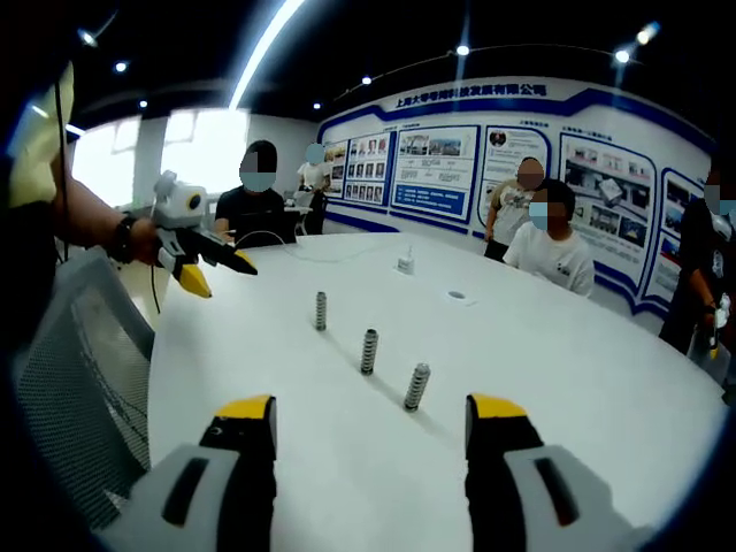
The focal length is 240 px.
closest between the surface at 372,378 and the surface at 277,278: the surface at 372,378
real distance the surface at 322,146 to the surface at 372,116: 162.2cm
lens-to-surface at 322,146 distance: 432.2cm
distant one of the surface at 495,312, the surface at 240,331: the surface at 495,312
